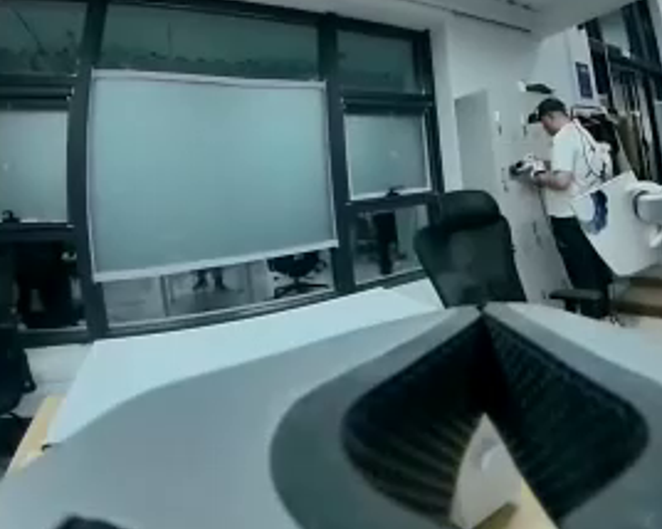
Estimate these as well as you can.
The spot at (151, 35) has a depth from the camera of 2.4 m.
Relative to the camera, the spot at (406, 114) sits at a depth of 3.0 m.
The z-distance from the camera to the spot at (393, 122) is 3.0 m.
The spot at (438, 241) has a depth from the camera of 1.5 m.
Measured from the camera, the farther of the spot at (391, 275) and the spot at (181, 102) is the spot at (391, 275).
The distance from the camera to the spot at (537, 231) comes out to 2.7 m.
